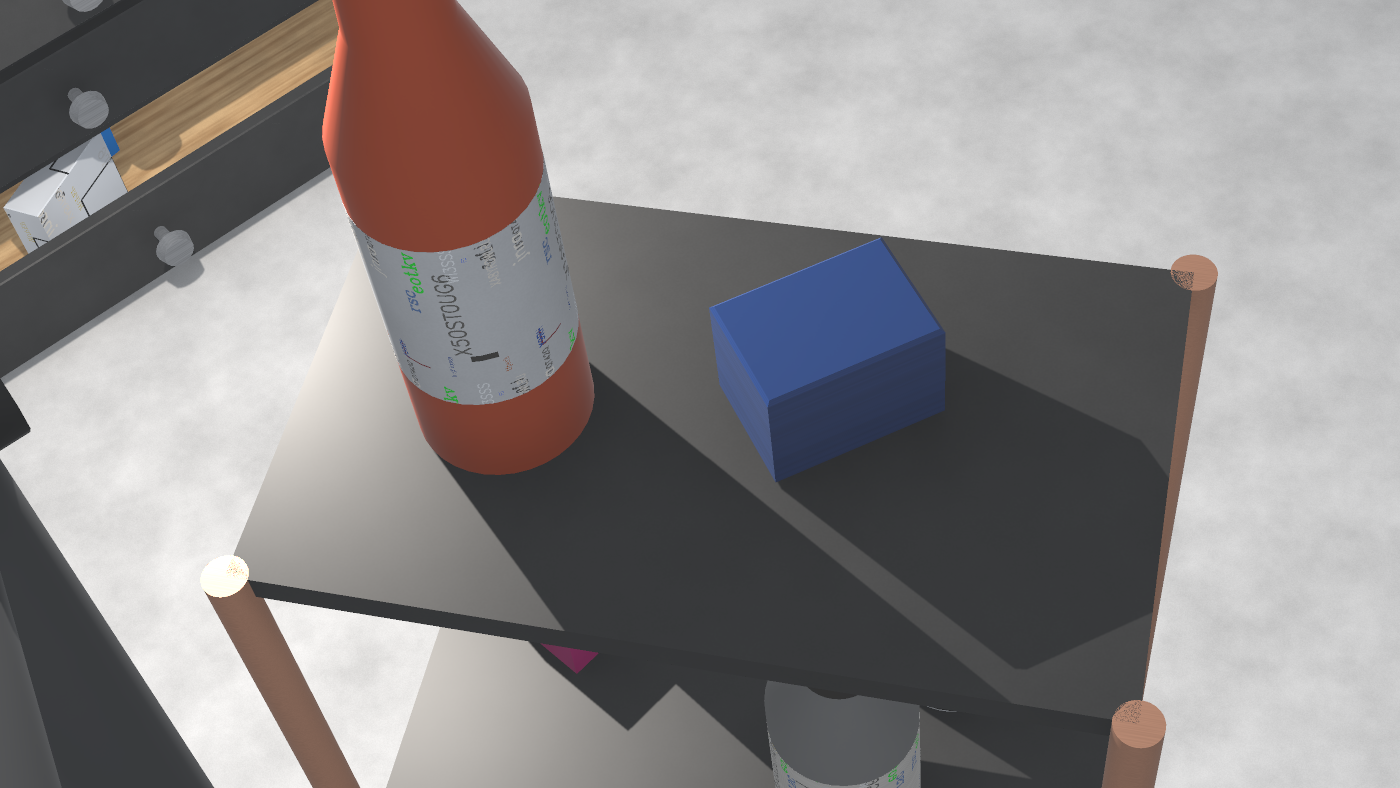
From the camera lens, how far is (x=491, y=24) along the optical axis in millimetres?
1740

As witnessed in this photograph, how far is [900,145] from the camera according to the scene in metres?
1.623

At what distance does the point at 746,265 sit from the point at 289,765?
2.436ft

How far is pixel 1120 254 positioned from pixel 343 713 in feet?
2.114

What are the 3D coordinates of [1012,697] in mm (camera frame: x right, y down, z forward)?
(93, 90, 629)

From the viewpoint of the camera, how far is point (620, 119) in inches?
65.55

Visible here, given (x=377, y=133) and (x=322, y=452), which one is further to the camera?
(x=322, y=452)

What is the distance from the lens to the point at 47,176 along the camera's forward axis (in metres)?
1.555

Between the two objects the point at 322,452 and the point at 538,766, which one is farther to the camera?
the point at 538,766

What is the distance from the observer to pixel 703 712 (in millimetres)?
872

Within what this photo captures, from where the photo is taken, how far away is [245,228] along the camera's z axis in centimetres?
163.3

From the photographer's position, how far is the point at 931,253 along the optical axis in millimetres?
730

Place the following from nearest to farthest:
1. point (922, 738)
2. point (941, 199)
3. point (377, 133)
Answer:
point (377, 133)
point (922, 738)
point (941, 199)

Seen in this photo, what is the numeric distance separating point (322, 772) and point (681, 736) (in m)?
0.158

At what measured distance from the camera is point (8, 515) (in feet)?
2.324

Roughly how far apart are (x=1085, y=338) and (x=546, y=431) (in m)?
0.182

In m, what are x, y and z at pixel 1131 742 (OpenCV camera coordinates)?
(0.126, 0.102, 0.617)
